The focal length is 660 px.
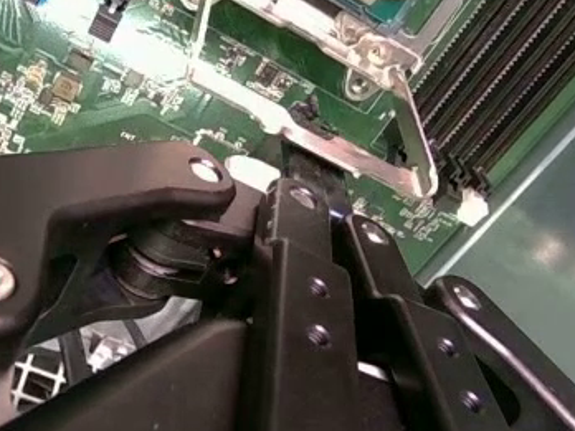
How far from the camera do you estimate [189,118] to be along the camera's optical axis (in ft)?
0.663

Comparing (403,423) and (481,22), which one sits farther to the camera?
(481,22)

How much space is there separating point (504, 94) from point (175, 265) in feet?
0.438

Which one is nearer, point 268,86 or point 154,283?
point 154,283

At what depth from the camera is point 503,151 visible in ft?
0.696

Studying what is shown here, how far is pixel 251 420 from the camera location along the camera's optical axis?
7.0cm

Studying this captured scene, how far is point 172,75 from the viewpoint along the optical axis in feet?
0.635

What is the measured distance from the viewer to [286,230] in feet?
0.360

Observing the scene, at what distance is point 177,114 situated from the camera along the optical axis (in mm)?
201

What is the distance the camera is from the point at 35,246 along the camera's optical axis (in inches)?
3.02

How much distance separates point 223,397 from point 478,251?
165 millimetres

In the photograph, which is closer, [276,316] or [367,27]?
[276,316]

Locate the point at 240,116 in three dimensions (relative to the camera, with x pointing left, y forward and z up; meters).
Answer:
(0.015, 0.203, 0.031)

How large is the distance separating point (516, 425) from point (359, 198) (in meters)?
0.123

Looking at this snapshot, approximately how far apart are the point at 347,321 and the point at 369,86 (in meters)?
0.122

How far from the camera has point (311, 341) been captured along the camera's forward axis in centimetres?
8.3

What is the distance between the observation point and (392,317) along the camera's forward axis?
0.334 feet

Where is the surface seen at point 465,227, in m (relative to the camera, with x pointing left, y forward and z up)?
(-0.062, 0.233, -0.004)

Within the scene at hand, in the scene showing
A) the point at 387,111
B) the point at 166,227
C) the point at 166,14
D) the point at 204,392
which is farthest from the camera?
the point at 387,111

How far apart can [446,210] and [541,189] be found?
31mm

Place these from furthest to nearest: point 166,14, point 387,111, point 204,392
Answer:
point 387,111 → point 166,14 → point 204,392

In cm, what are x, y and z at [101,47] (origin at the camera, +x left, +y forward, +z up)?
(5.4, 18.7, 4.9)

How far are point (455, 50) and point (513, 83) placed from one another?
0.022 metres
